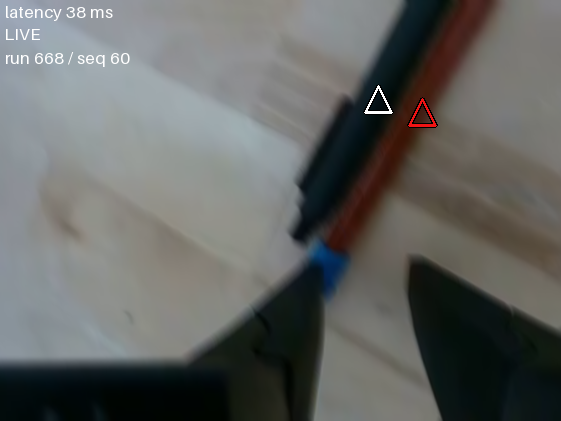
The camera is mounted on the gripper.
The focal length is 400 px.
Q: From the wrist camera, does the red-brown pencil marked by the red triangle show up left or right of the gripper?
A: Right
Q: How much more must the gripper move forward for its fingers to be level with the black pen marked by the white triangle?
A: Roughly 0.6 centimetres
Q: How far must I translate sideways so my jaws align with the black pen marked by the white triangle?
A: Right: 0.3 centimetres
